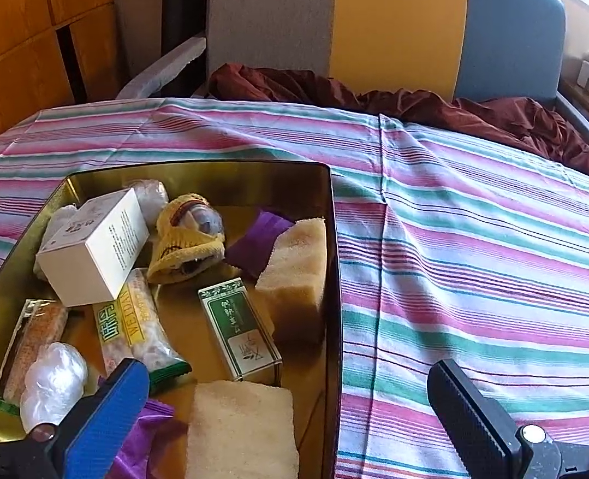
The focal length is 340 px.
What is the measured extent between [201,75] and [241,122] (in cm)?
64.7

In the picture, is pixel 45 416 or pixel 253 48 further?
pixel 253 48

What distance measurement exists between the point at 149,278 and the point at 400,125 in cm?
39.0

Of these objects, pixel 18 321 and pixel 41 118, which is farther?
pixel 41 118

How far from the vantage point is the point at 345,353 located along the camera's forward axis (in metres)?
0.213

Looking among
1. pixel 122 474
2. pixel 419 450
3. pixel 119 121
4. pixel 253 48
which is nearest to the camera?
pixel 122 474

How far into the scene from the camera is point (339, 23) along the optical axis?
0.784m

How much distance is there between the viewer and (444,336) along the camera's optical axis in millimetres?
217

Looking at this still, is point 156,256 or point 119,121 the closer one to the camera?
point 156,256

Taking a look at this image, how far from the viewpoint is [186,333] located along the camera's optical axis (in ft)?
0.745

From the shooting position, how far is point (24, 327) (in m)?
0.193

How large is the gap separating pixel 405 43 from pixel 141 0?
3.286 ft

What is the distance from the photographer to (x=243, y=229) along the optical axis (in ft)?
0.967

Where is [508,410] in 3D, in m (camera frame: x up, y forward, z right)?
(-0.116, 0.177, 0.151)

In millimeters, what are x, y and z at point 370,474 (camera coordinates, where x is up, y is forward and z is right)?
(-134, 155, 45)

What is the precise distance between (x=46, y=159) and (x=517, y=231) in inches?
25.35

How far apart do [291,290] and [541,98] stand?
3.599ft

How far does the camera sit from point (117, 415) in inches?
2.99

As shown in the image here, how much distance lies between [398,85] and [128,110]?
0.721 meters

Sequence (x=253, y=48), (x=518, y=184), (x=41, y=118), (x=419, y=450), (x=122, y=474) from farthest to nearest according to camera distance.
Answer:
(x=253, y=48) → (x=41, y=118) → (x=518, y=184) → (x=419, y=450) → (x=122, y=474)

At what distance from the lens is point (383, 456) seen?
0.163 m

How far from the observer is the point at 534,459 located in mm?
46

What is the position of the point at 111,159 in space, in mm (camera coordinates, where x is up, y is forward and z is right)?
(109, 386, -240)
